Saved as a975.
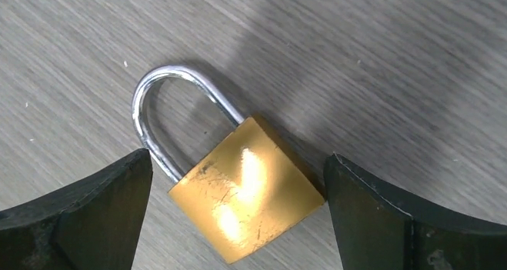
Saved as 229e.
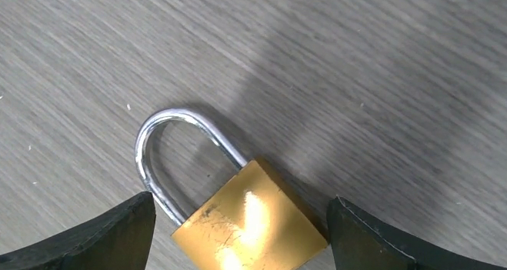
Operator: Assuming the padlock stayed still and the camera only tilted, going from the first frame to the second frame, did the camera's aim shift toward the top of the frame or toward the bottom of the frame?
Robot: toward the top of the frame
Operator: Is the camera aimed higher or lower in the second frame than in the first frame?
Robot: higher
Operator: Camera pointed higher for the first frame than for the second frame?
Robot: no
